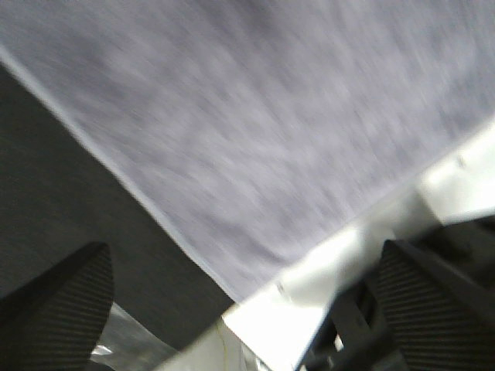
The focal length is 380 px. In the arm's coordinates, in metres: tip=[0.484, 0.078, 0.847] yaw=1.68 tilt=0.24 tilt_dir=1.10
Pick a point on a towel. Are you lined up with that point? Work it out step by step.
Towel: at (254, 116)
Spot straight below the gripper: (204, 131)
Offset right in the image ≈ 0.029 m
Offset up in the image ≈ 0.008 m
Image right, in the arm's axes = (cos(yaw), sin(yaw)) = (cos(1.68), sin(1.68)) = (-0.109, 0.994)
Image up, in the arm's axes = (-sin(yaw), cos(yaw)) = (-0.994, -0.109)
Move = offset right × image right + offset up × image up = 0.029 × (-0.109, 0.994) + 0.008 × (-0.994, -0.109) = (-0.011, 0.028) m
Goal = tip + move = (0.484, 0.078) + (-0.011, 0.028) = (0.473, 0.106) m
Length of the move = √((-0.011)² + 0.028²) = 0.030 m
Lined up (within 0.02 m)? 0.030 ≥ 0.02, so no
